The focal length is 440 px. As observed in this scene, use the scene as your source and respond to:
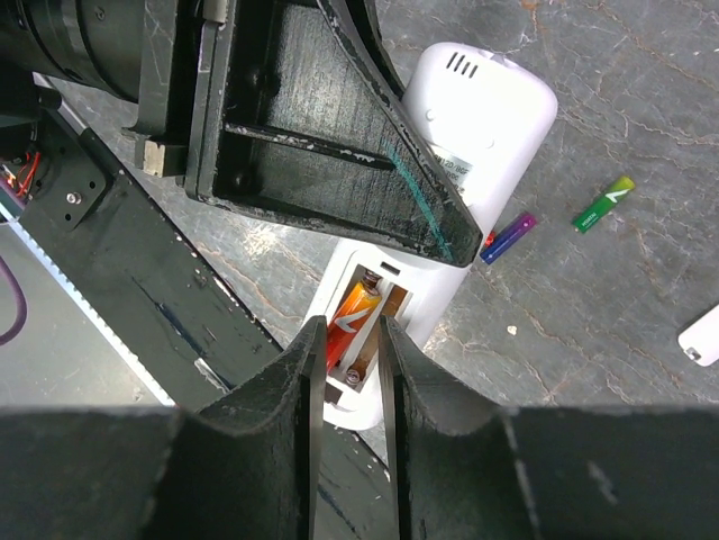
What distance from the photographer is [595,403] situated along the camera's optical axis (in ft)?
1.019

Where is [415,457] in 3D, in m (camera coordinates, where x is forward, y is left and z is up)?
(0.085, -0.011, -0.036)

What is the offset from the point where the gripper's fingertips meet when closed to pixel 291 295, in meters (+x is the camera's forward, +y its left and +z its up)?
(0.203, 0.051, -0.001)

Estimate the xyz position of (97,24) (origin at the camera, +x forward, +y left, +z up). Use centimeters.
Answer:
(13.5, 8.1, 7.6)

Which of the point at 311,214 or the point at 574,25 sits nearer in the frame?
the point at 311,214

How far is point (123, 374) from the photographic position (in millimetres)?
404

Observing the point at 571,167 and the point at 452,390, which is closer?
the point at 452,390

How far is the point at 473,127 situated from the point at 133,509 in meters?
0.121

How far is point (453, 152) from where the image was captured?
0.422 ft

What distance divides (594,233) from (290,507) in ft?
0.914

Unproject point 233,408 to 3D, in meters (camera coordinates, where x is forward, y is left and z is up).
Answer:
(0.074, 0.021, -0.023)

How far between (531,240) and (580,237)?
3.1 centimetres

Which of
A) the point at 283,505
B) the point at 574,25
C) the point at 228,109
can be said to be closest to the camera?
the point at 283,505

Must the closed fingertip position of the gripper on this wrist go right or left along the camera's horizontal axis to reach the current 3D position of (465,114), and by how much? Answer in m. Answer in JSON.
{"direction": "right", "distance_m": 0.033}

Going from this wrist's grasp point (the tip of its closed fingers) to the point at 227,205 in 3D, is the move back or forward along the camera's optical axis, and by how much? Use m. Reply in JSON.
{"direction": "back", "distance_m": 0.020}

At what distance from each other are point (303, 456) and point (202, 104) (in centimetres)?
9.7

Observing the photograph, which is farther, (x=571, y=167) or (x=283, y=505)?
(x=571, y=167)

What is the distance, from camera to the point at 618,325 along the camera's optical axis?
0.298 metres

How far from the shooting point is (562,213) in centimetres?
29.4

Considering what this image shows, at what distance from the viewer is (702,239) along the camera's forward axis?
27.7 centimetres

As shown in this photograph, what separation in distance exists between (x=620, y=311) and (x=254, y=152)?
0.273 m

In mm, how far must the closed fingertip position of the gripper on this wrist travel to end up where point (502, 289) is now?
194

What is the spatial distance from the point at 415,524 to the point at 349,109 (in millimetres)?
105

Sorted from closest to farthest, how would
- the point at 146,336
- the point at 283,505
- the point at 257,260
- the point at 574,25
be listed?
the point at 283,505 < the point at 574,25 < the point at 257,260 < the point at 146,336

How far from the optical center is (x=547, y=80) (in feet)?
0.927

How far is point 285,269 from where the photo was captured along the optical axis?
350mm

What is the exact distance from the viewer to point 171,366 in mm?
389
